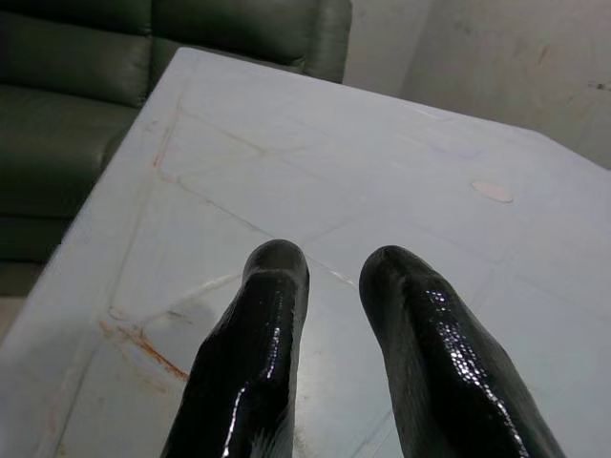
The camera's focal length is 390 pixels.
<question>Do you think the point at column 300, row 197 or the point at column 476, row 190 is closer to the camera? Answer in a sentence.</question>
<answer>Of the point at column 300, row 197 and the point at column 476, row 190, the one in front from the camera's view is the point at column 300, row 197.</answer>
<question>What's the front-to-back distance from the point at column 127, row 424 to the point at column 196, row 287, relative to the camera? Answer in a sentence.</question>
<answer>The front-to-back separation from the point at column 127, row 424 back to the point at column 196, row 287 is 6.1 cm.</answer>
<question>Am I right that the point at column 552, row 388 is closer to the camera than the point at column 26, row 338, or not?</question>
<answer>Nope</answer>
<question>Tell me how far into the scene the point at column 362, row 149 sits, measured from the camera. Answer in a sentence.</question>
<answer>The point at column 362, row 149 appears at a camera distance of 43.1 cm.</answer>
